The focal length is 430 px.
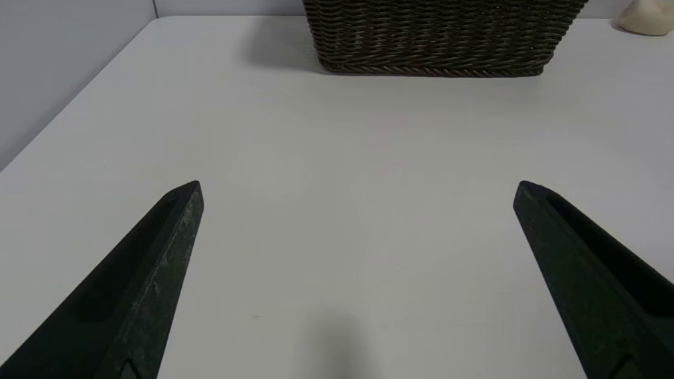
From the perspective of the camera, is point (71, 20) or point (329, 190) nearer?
point (329, 190)

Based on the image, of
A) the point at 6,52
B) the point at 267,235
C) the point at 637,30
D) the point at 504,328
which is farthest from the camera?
the point at 637,30

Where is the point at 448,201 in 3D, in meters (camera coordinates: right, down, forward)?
(0.080, 0.009, 0.312)

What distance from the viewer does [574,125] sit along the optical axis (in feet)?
1.288

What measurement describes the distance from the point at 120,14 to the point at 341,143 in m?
0.342

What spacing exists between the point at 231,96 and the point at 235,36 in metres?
0.157

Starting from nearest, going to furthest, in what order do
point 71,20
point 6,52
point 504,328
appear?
point 504,328
point 6,52
point 71,20

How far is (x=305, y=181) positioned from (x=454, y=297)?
13.8cm

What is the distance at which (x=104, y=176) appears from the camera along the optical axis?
327 millimetres

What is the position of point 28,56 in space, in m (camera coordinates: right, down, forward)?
(-0.273, -0.118, 0.367)

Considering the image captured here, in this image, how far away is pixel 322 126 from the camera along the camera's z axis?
0.383 meters

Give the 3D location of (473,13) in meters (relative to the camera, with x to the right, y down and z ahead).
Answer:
(0.127, -0.163, 0.403)

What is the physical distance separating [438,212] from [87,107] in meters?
0.341

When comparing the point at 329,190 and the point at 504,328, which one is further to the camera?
the point at 329,190

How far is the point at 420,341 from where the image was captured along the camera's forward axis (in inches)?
9.08

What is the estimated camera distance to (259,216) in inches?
11.73

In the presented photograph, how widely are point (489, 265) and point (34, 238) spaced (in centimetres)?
30.0

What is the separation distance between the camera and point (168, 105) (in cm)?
40.9

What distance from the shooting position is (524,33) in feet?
1.379

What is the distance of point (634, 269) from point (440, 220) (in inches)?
8.32

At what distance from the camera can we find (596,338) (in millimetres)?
88

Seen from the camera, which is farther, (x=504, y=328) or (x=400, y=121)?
(x=400, y=121)

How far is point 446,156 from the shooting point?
1.159 feet
